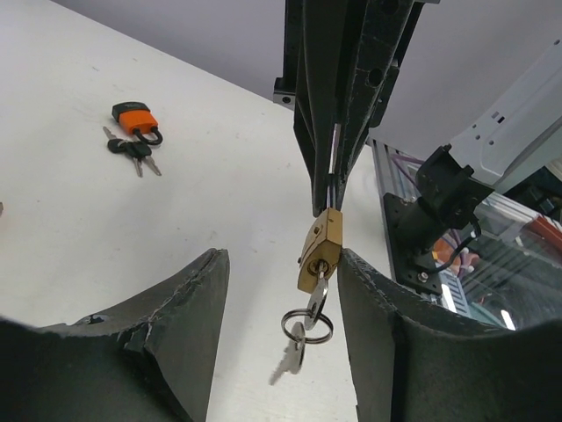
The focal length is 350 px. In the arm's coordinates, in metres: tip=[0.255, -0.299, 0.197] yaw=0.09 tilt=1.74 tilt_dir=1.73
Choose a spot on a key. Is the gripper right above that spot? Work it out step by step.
Key: pixel (318, 294)
Where the gripper would land: (197, 407)
Error right in the image ≈ 0.013 m
Error up in the image ≈ -0.021 m (measured in the arm's xy plane; from this camera angle, the point appears above the landing spot)
Image right, in the arm's axes = (cos(yaw), sin(yaw)) = (cos(0.09), sin(0.09)) = (0.996, 0.090)
Image up, in the arm's axes = (-sin(yaw), cos(yaw)) = (-0.090, 0.996)
Move = error right × image right + error up × image up = 0.013 × (0.996, 0.090) + (-0.021) × (-0.090, 0.996) = (0.015, -0.020) m
Goal = tip + move = (0.255, -0.299) + (0.015, -0.020) = (0.270, -0.319) m
Length of the move = √(0.015² + (-0.020)²) = 0.025 m
Lined up (within 0.02 m)? 0.025 ≥ 0.02, so no
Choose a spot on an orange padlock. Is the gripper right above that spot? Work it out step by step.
Orange padlock: pixel (136, 119)
Where the gripper would land: (197, 407)
Error right in the image ≈ -0.152 m
Error up in the image ≈ 0.312 m
Image right, in the arm's axes = (cos(yaw), sin(yaw)) = (cos(0.09), sin(0.09)) = (0.996, 0.090)
Image up, in the arm's axes = (-sin(yaw), cos(yaw)) = (-0.090, 0.996)
Move = error right × image right + error up × image up = -0.152 × (0.996, 0.090) + 0.312 × (-0.090, 0.996) = (-0.179, 0.297) m
Goal = tip + move = (0.255, -0.299) + (-0.179, 0.297) = (0.076, -0.002) m
Length of the move = √((-0.179)² + 0.297²) = 0.347 m
Lined up (within 0.02 m)? 0.347 ≥ 0.02, so no
